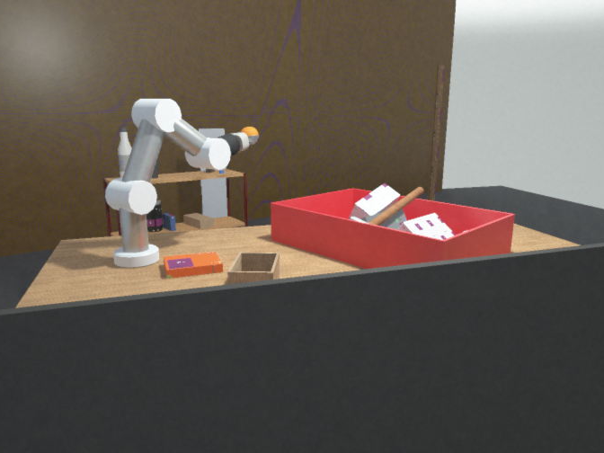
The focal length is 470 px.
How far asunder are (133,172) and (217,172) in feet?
4.027

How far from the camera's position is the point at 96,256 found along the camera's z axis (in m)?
1.324

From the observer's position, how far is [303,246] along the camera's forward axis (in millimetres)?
1383

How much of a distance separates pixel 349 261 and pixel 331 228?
0.103m

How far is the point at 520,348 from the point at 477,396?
13.6cm

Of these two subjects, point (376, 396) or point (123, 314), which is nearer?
point (123, 314)

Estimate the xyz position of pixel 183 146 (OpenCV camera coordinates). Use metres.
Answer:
(-0.323, -0.220, 1.293)

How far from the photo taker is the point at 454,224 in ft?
4.740

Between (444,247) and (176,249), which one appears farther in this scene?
(176,249)

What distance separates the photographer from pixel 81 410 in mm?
715

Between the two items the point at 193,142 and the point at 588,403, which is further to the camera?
the point at 193,142

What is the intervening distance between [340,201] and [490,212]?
530 millimetres

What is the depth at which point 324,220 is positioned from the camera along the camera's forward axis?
1.300m

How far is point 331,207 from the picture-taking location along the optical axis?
5.409ft

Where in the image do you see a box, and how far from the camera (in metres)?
(192, 264), 1.183 metres

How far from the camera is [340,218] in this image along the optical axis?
4.126 feet

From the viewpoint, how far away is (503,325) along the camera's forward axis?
0.930 m

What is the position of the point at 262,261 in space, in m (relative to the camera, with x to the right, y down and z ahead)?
(-0.095, 0.085, 1.145)
